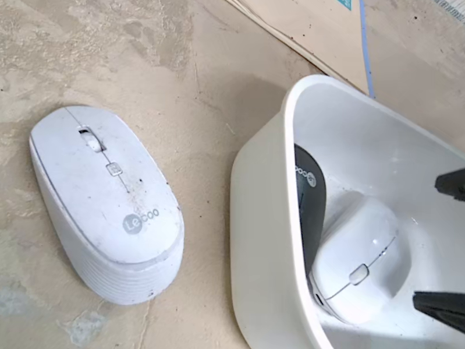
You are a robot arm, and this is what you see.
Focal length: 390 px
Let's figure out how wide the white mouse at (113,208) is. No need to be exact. About 0.06 m across.
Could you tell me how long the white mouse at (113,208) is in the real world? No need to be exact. That's around 0.10 m.
